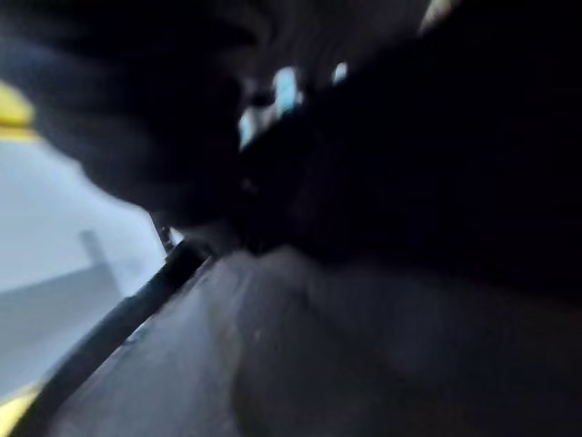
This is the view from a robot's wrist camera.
Of the two, the point at <301, 290> and the point at <492, 290>, which is closest to the camera?
The point at <492, 290>.
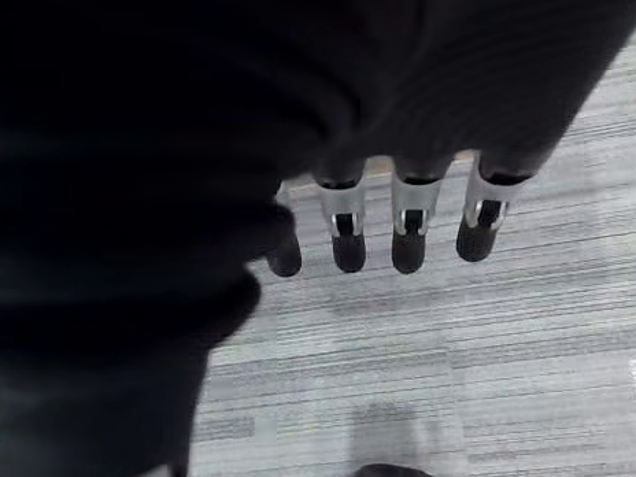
Of the two, the point at <488, 317> and the point at <292, 292>, which is closest to the camera?
The point at <488, 317>.
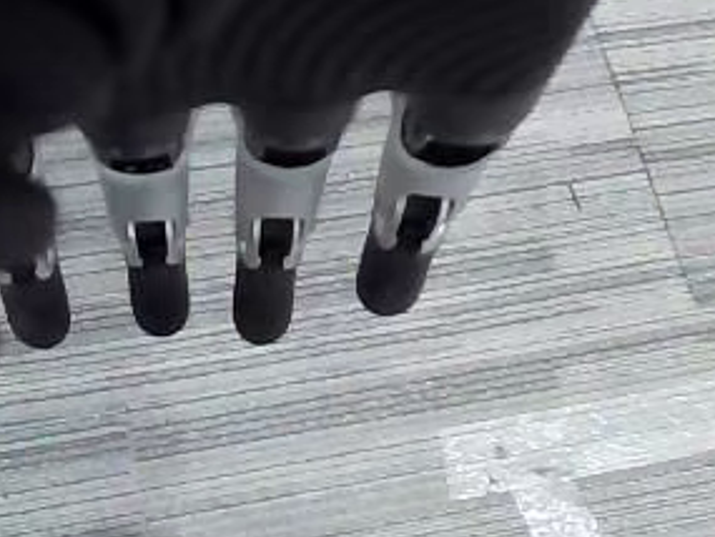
Of the two, the point at <696, 13> and the point at <417, 375>, which is closest to the camera?
The point at <417, 375>.
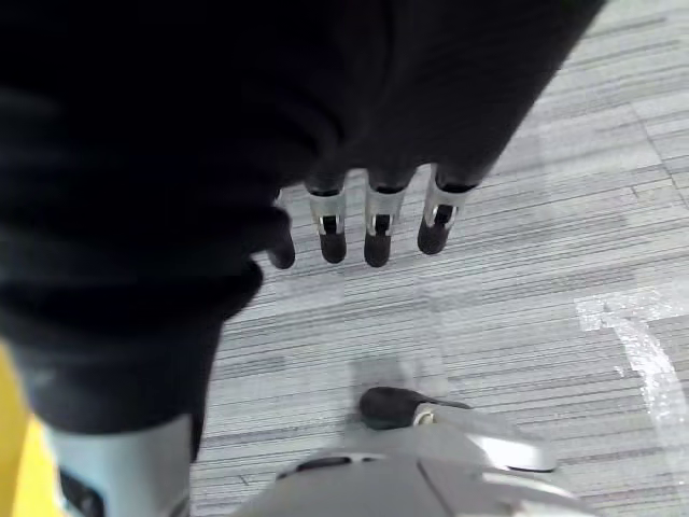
Of the two, the point at <76, 422> and the point at <369, 460>, which is closest to the camera?
The point at <76, 422>.
